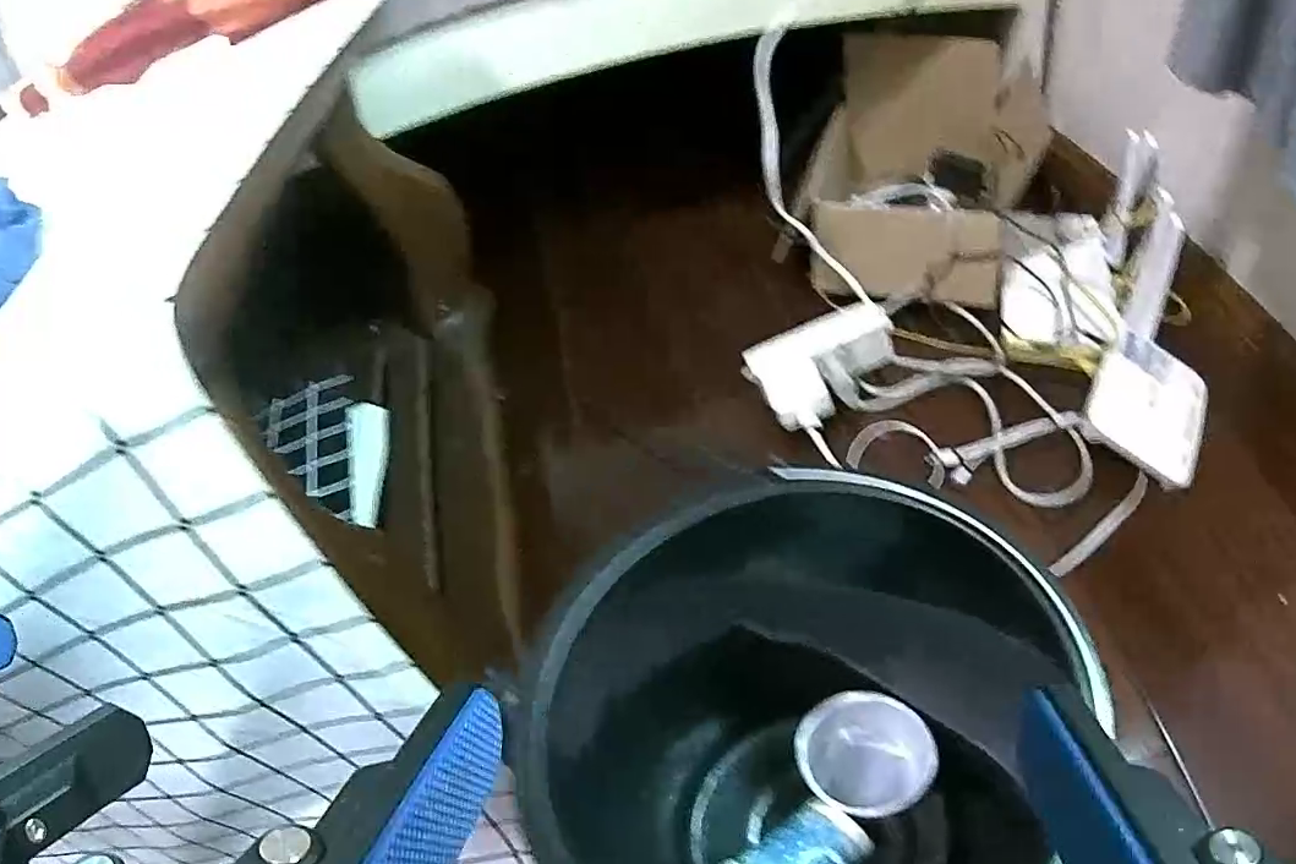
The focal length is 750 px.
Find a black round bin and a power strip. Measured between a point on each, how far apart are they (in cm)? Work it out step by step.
Black round bin: pixel (636, 787), depth ~ 40.6 cm
Power strip: pixel (823, 367), depth ~ 67.5 cm
Offset across the image ~ 31.0 cm
Depth offset = 67.5 - 40.6 = 26.9 cm
Total distance = sqrt(offset across the image**2 + depth offset**2) = sqrt(31.0**2 + 26.9**2) = 41.0 cm
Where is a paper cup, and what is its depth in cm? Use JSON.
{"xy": [829, 820], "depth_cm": 42.6}
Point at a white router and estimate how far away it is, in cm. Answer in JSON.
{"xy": [1153, 404], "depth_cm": 61.8}
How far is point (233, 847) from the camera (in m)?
0.397
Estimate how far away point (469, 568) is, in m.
0.525
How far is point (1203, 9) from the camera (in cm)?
38.1
